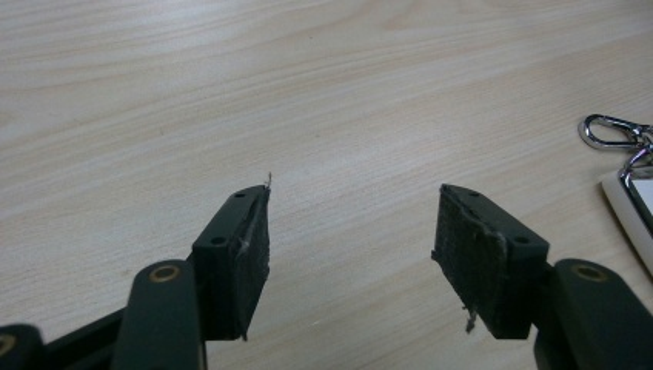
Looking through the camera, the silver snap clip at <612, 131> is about 196 millimetres away.
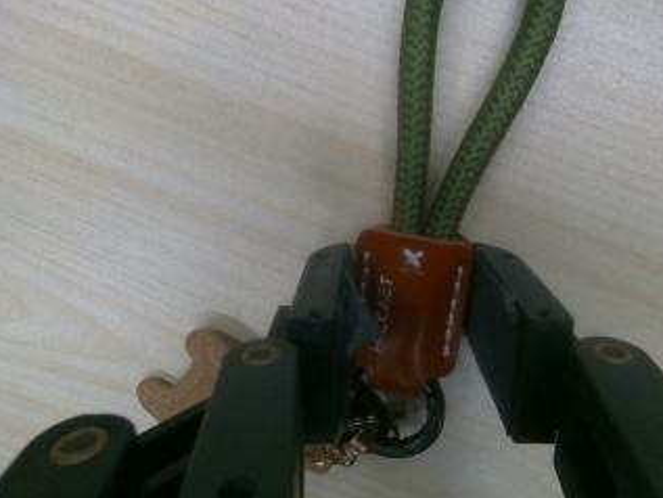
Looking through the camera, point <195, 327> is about 127 millimetres away.
